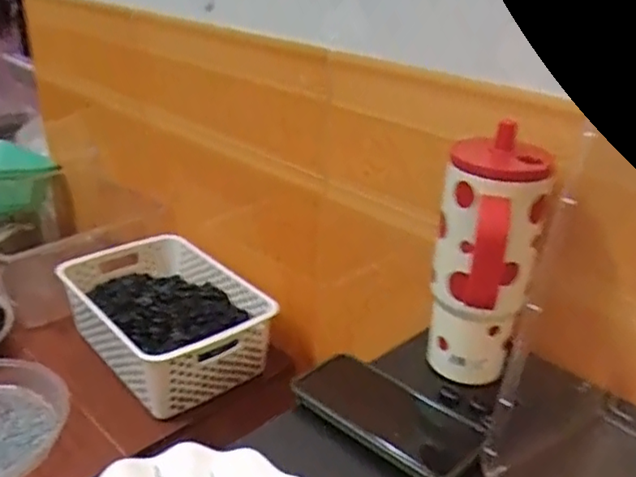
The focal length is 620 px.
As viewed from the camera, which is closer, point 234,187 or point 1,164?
point 234,187

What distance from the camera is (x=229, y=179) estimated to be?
3.701 feet

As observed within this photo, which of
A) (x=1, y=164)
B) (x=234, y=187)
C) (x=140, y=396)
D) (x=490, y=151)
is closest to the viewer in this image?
(x=490, y=151)

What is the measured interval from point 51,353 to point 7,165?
57.1cm

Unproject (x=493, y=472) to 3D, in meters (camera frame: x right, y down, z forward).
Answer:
(0.133, 0.177, 0.473)

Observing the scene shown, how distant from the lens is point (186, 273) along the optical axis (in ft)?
3.572

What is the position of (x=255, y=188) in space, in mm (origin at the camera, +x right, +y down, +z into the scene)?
(-117, -93, 1162)

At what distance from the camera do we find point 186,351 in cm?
78.3

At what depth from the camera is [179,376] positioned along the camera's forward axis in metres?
0.799

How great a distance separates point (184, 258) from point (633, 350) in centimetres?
72.4

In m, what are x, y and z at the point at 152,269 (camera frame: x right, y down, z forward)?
(-0.284, 0.053, 1.067)

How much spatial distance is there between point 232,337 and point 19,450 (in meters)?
0.288

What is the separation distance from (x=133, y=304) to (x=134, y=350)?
7.8 cm

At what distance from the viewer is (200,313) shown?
0.913 meters

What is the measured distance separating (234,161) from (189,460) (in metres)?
0.722

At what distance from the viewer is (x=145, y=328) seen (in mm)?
856

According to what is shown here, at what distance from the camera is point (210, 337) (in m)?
0.813

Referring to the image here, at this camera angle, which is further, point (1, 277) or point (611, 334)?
point (1, 277)

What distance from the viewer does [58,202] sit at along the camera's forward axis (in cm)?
143.2

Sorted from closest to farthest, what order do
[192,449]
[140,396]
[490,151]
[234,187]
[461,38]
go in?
[192,449]
[490,151]
[140,396]
[461,38]
[234,187]

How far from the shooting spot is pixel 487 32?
976mm

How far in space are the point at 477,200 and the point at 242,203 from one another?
2.361 ft
